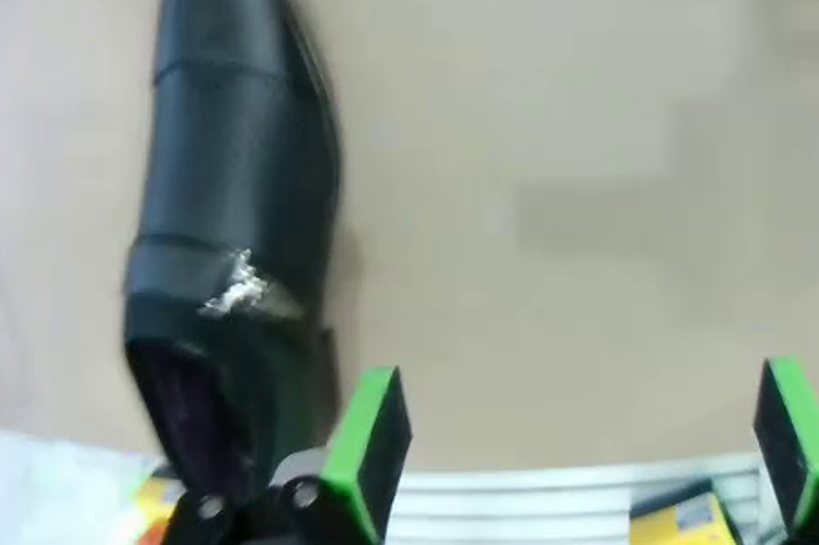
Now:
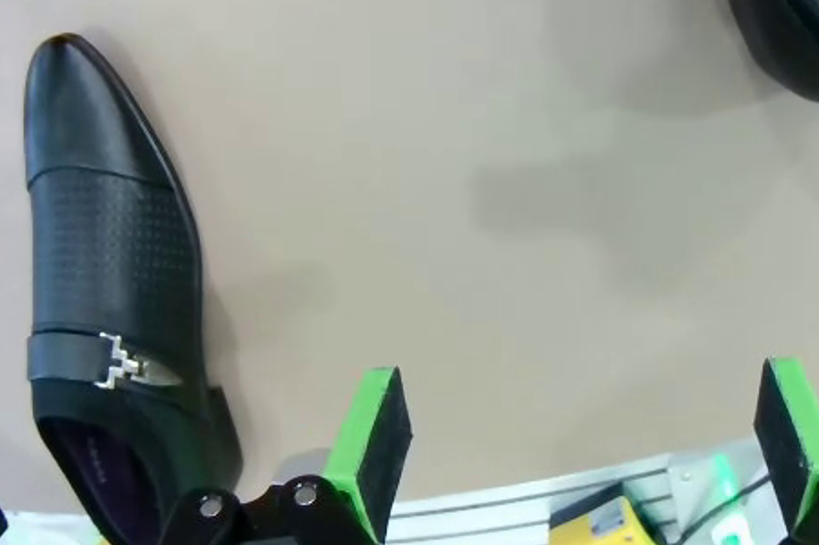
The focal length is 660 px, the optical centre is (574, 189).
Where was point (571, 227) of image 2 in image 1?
[749, 196]
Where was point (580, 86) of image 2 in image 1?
[780, 52]
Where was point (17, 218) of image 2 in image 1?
[120, 122]
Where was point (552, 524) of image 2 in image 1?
[634, 515]
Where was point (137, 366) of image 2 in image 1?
[260, 290]
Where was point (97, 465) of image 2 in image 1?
[184, 399]
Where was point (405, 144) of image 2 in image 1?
[593, 87]
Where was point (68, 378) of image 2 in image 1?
[175, 295]
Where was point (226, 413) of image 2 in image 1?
[332, 360]
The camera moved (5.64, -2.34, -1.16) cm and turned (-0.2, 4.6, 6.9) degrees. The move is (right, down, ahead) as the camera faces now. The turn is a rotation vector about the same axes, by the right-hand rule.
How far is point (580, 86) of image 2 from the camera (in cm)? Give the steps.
In image 1: (780, 52)
Lens distortion: too large to triangulate
Estimated depth ≈ 28.8 cm
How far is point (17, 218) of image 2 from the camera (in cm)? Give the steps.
In image 1: (120, 122)
Lens distortion: too large to triangulate
Estimated depth ≈ 28.9 cm
